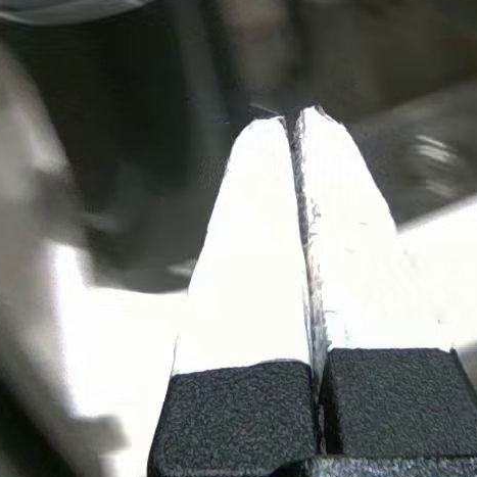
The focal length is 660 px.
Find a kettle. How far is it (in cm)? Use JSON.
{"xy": [104, 12], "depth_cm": 34.1}
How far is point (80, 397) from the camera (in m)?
0.408
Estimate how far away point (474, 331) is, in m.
0.400
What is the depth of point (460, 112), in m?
0.887
